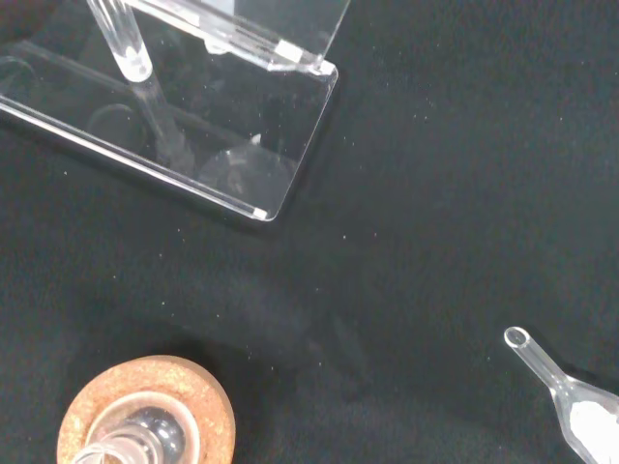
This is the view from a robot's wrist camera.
depth of pixel (460, 150) ... 33.2 cm
viewer distance to pixel (367, 85) ... 33.3 cm
viewer distance to pixel (587, 168) ... 33.8 cm
range to pixel (174, 182) ... 31.3 cm
pixel (387, 319) camera range ... 31.3 cm
pixel (367, 85) to pixel (174, 182) dist ... 11.9 cm
pixel (82, 149) → pixel (343, 248) length ... 14.7 cm
